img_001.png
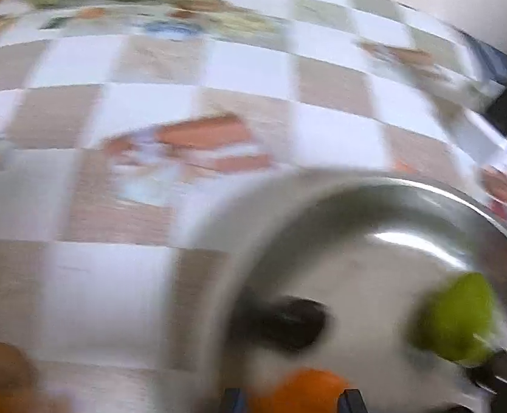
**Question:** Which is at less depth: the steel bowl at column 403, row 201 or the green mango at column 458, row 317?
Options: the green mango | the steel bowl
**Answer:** the green mango

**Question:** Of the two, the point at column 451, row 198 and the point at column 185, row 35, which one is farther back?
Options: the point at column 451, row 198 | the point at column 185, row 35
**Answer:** the point at column 185, row 35

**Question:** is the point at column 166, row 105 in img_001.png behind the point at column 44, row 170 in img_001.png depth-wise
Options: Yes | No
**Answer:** Yes

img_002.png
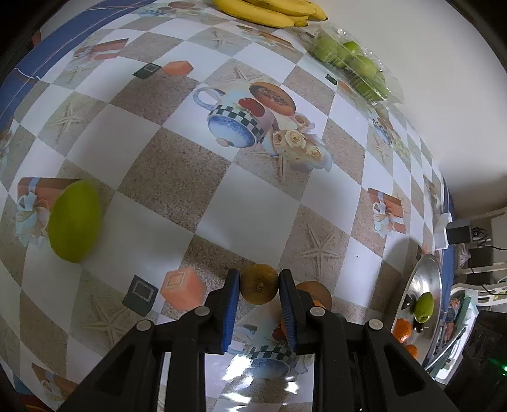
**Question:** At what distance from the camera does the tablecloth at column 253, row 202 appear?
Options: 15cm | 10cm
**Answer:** 15cm

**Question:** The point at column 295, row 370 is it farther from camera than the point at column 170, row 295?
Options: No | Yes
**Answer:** Yes

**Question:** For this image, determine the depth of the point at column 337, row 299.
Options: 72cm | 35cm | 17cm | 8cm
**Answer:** 17cm

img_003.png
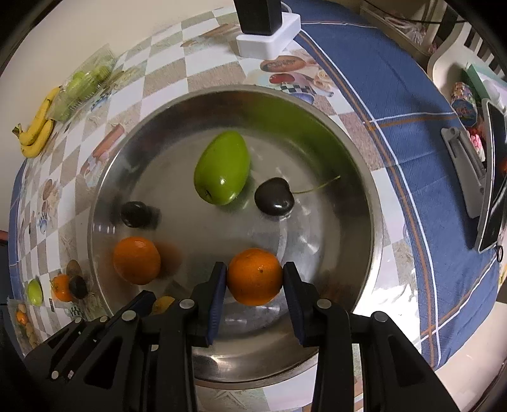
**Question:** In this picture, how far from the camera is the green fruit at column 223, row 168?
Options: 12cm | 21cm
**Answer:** 12cm

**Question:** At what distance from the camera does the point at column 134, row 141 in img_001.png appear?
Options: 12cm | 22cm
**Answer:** 22cm

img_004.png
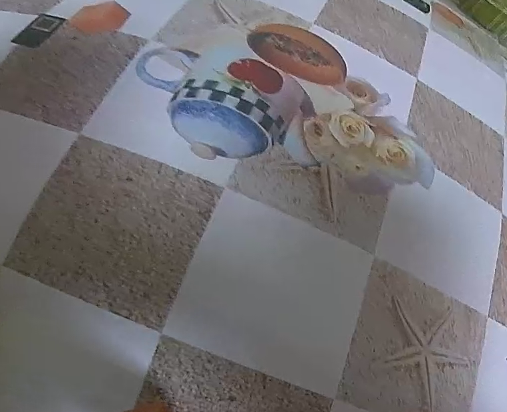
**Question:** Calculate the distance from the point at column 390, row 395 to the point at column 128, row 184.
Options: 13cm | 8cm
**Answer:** 13cm

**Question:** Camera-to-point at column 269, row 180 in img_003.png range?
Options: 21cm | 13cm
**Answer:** 13cm

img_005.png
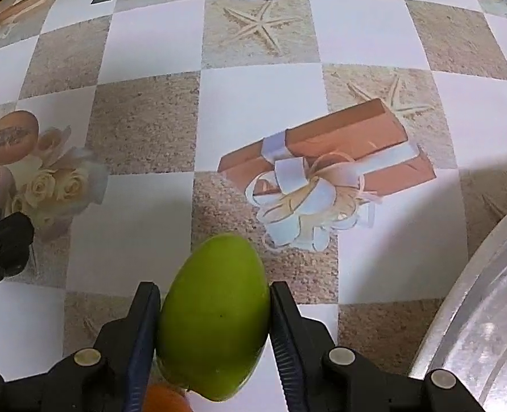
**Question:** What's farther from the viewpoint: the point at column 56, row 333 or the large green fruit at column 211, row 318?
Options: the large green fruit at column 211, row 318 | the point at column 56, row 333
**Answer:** the point at column 56, row 333

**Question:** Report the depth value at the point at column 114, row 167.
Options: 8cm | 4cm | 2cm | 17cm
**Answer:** 17cm

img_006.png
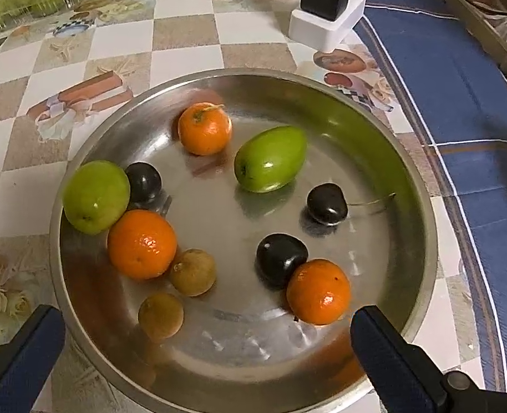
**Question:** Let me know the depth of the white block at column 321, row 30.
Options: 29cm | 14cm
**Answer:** 29cm

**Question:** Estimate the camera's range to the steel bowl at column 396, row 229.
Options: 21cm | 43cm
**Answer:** 21cm

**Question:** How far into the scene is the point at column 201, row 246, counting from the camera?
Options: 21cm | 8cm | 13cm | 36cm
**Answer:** 21cm

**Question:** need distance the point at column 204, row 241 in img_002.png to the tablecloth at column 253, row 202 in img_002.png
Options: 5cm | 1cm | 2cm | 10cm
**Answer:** 5cm

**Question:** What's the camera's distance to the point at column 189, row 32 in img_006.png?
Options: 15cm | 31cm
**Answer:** 31cm

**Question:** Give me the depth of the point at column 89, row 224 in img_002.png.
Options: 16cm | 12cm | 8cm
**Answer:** 8cm

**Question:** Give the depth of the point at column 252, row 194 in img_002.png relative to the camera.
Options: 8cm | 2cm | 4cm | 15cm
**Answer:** 15cm

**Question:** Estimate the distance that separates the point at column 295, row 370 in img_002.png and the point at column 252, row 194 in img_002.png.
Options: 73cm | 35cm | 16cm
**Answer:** 16cm

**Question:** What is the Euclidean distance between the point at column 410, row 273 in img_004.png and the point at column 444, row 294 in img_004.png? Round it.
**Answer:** 2cm

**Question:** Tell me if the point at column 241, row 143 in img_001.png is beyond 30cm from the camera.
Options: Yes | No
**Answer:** No

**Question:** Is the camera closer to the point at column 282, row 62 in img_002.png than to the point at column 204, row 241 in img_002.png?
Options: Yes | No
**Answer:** No

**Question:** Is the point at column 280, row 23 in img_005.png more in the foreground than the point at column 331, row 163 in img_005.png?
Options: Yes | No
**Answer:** No

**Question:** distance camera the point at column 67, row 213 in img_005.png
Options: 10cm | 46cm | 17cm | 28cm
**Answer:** 17cm

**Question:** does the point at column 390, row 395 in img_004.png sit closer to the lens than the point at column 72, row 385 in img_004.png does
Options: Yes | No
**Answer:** No

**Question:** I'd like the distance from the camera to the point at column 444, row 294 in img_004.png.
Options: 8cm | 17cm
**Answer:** 17cm

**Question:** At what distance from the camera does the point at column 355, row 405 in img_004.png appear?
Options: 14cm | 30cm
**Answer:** 14cm

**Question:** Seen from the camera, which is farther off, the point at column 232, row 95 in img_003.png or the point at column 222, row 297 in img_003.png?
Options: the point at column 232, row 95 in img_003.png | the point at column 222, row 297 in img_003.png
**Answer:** the point at column 232, row 95 in img_003.png

